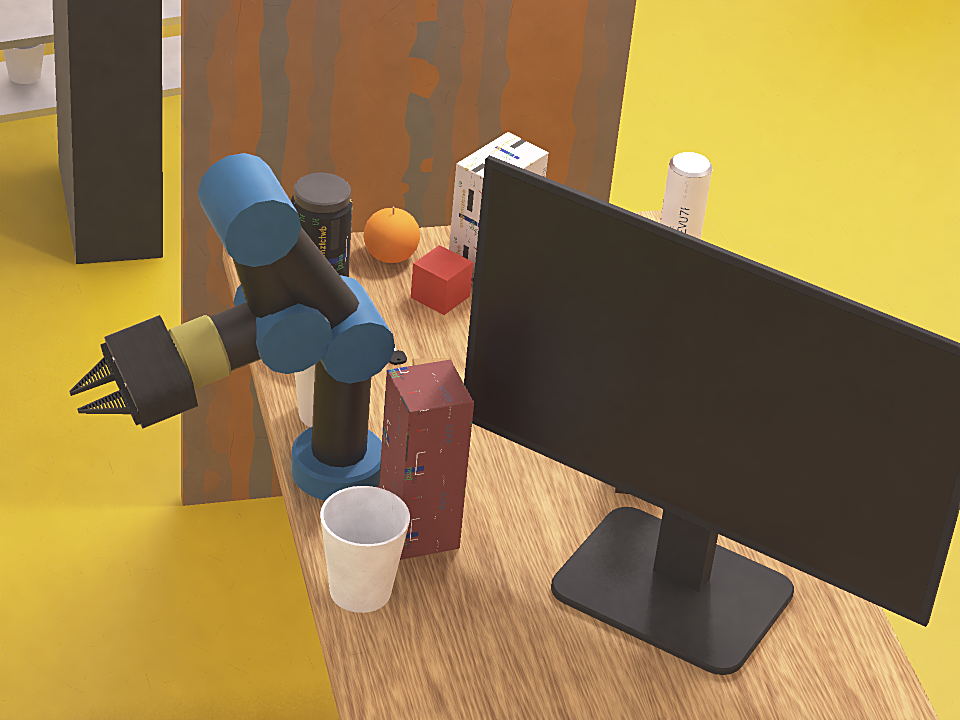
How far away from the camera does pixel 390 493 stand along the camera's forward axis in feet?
7.950

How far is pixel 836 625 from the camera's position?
2475 mm

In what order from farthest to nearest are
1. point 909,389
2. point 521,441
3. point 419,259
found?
point 419,259
point 521,441
point 909,389

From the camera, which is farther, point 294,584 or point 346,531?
point 294,584

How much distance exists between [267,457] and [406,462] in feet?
3.766

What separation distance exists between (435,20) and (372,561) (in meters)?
0.993

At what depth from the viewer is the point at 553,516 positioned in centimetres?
257.3

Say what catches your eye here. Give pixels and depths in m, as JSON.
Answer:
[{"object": "can", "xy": [686, 193], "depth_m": 2.893}, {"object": "box", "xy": [427, 452], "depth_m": 2.417}]

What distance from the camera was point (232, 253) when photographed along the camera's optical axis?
230.1 centimetres

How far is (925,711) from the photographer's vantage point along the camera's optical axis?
7.833ft

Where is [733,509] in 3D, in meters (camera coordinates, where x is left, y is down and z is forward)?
(-0.254, 0.150, 2.384)

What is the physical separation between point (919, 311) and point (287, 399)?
170.7 cm

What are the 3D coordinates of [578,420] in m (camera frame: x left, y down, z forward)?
(-0.101, 0.062, 2.434)

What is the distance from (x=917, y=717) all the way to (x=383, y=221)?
91.1 centimetres

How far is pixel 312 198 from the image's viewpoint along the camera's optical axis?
2762mm

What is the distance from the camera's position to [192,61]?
121.33 inches

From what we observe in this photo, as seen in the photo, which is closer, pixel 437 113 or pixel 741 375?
pixel 741 375

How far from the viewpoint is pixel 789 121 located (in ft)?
14.888
